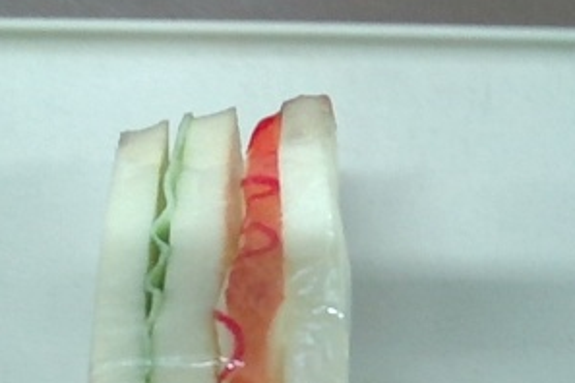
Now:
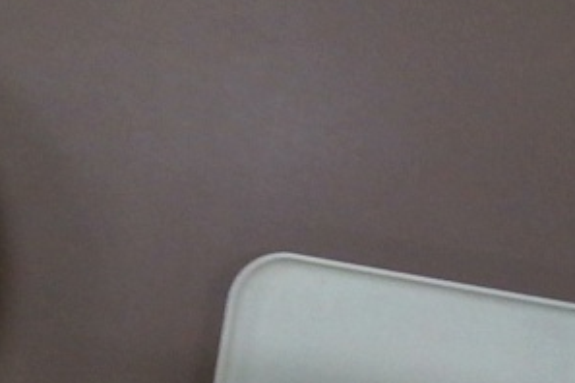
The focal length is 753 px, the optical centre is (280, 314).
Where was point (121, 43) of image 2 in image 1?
out of view
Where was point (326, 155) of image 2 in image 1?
out of view
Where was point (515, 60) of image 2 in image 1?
out of view
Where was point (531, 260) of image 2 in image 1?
out of view
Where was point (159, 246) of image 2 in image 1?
out of view
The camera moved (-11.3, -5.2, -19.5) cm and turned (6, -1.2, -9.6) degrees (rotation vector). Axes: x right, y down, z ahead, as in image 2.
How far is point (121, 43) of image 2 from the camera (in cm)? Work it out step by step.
Same point in image 1: out of view, so can't triangulate
Depth ~ 44.4 cm
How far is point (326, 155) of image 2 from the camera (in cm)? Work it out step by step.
Same point in image 1: out of view, so can't triangulate
Depth ~ 44.7 cm
